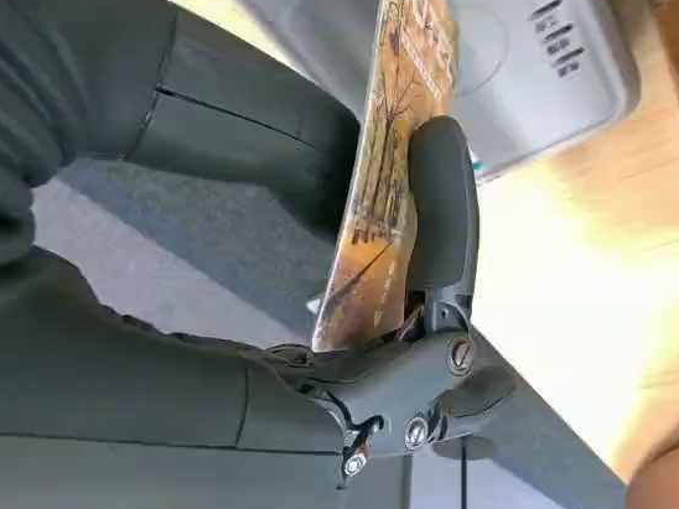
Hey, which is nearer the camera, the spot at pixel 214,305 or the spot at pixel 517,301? The spot at pixel 517,301 is closer.
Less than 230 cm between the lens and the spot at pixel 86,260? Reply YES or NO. YES
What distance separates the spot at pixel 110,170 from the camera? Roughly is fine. Maybe 130 cm.
